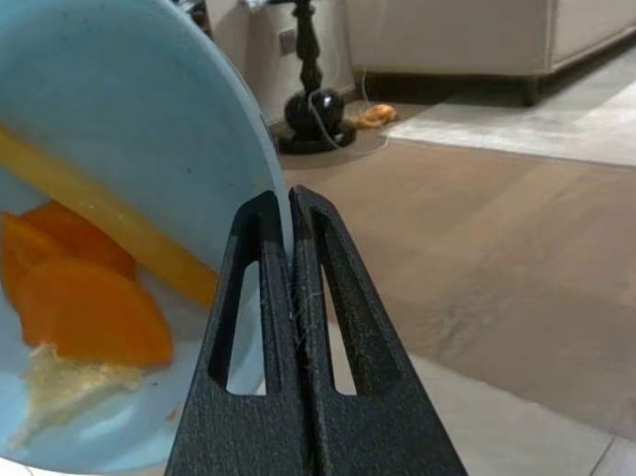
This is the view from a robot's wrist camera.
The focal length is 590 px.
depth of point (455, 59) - 2329mm
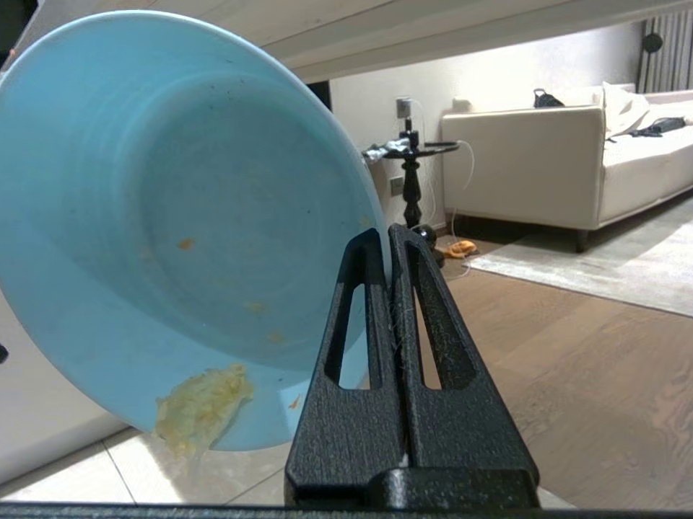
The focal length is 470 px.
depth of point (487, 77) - 2665mm
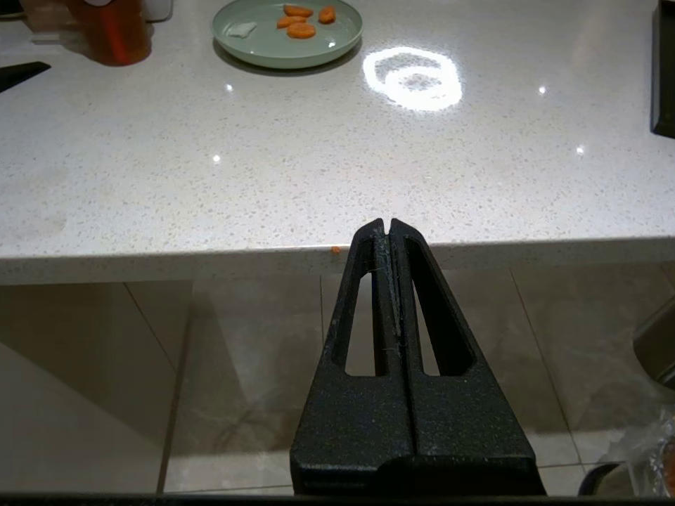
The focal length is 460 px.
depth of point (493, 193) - 433mm
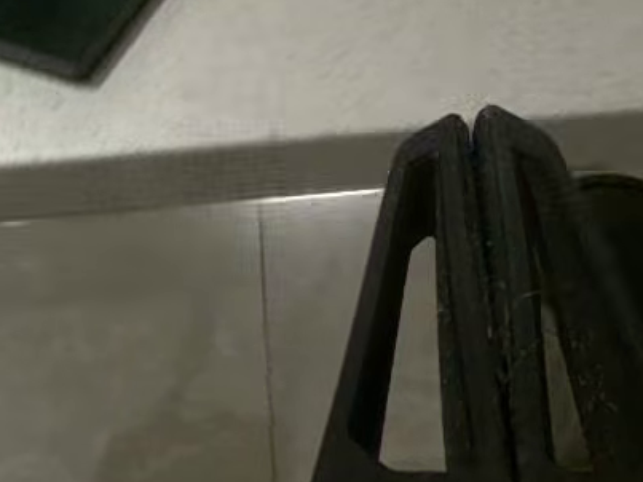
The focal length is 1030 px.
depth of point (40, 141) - 453mm
